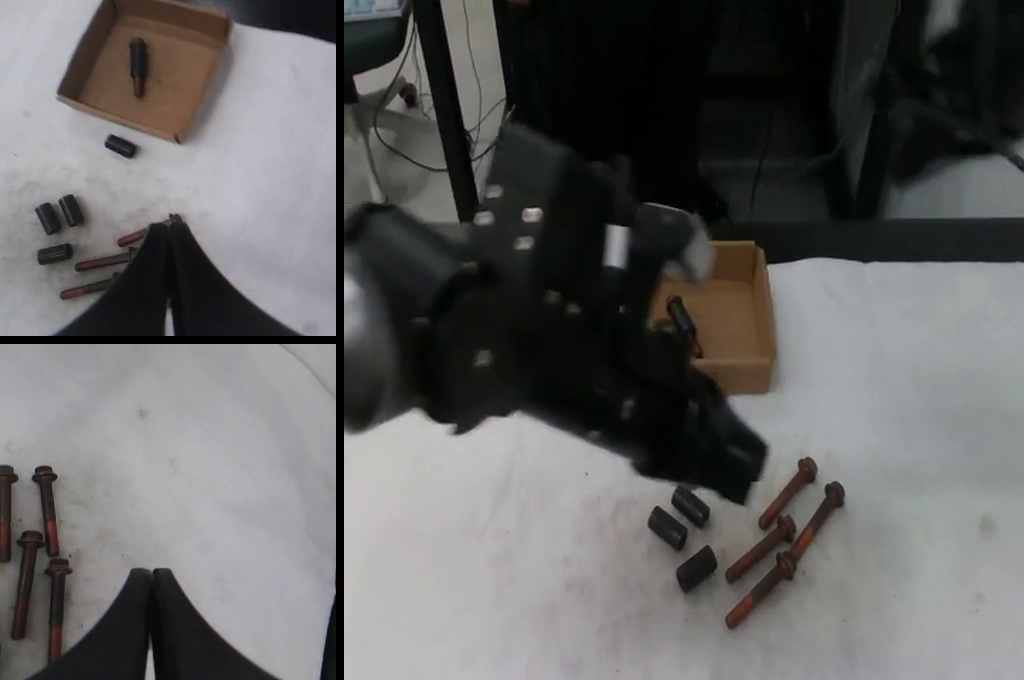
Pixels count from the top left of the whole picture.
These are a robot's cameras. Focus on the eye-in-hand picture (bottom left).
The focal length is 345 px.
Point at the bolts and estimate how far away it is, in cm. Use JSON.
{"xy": [3, 515], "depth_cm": 25.7}
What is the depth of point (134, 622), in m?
0.082
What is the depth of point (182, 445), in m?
0.381
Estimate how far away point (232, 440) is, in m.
0.421
